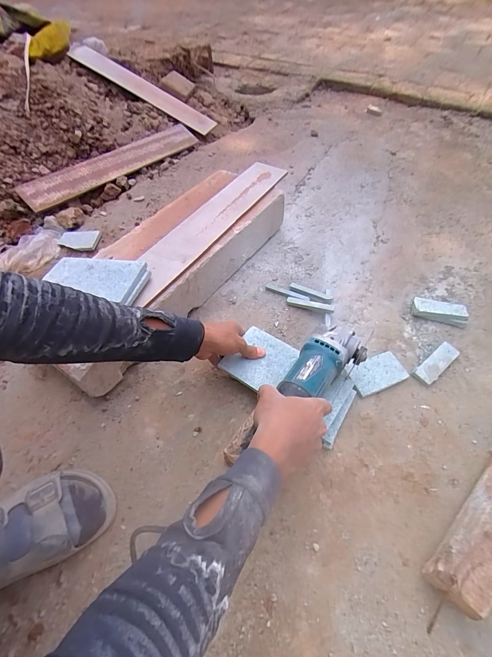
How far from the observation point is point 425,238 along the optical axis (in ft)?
2.65

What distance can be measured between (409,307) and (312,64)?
1463 millimetres

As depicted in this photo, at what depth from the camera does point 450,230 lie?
32.72 inches

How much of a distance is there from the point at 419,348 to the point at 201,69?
1.56 metres

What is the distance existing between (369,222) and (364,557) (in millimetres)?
759

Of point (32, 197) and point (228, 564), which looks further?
point (32, 197)

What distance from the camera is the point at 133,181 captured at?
3.292ft

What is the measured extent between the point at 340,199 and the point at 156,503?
88.4 cm

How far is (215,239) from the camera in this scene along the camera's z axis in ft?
2.09

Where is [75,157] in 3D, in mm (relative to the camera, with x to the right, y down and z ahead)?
(-528, -527, 979)

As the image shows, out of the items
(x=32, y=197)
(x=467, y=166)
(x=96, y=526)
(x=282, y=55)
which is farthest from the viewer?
(x=282, y=55)

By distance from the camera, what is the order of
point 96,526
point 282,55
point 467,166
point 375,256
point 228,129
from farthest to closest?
point 282,55 → point 228,129 → point 467,166 → point 375,256 → point 96,526

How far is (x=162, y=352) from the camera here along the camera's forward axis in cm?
43.0

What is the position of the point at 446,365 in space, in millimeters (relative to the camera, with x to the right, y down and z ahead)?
(358, 67, 567)

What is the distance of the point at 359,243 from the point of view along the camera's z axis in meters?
0.80

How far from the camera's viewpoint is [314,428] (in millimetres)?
358

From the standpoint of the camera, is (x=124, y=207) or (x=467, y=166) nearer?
(x=124, y=207)

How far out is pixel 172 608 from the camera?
19.9 centimetres

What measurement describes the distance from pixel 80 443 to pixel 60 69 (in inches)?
52.82

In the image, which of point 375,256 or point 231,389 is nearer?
point 231,389

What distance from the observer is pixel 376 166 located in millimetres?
1046

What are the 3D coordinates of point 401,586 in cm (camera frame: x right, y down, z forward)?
(19.0, 31.5, 38.6)

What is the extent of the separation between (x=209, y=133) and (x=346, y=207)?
0.68 metres
